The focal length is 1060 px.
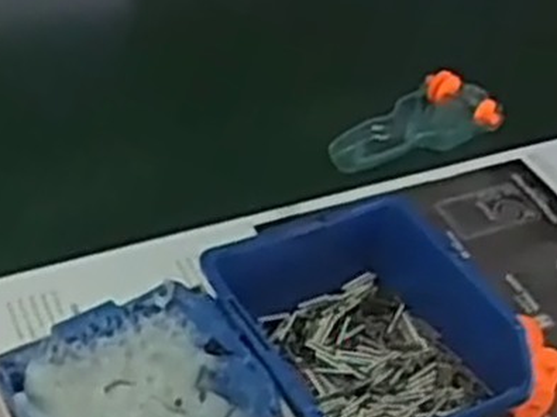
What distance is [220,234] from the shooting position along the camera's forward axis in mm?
592

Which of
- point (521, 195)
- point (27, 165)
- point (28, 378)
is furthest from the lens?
point (27, 165)

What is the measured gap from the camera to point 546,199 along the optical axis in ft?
2.06

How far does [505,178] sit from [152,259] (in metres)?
0.22

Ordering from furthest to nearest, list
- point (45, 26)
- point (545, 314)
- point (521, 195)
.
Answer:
1. point (45, 26)
2. point (521, 195)
3. point (545, 314)

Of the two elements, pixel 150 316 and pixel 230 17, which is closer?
pixel 150 316

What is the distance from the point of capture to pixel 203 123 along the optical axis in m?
1.19

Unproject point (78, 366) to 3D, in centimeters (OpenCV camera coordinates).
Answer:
(-8.9, 7.0, 46.9)

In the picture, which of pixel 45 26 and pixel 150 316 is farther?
pixel 45 26

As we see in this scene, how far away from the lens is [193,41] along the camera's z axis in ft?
3.58

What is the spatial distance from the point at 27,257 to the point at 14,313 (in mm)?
663

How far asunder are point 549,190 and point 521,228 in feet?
0.14

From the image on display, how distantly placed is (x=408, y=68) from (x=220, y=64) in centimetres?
23.7

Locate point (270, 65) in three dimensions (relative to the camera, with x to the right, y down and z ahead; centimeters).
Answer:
(-0.9, -15.7, 116.5)

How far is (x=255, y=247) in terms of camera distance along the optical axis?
1.631 ft

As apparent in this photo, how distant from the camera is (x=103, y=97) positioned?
1107mm

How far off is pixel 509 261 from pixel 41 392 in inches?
10.80

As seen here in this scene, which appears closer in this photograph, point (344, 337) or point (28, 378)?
point (28, 378)

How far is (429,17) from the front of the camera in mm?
1180

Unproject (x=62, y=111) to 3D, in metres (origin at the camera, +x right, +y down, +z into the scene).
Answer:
(-0.223, -0.100, 1.096)

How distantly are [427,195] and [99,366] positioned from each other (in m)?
0.24

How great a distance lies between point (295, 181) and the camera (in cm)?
131.2

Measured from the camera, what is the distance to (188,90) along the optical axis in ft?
3.75
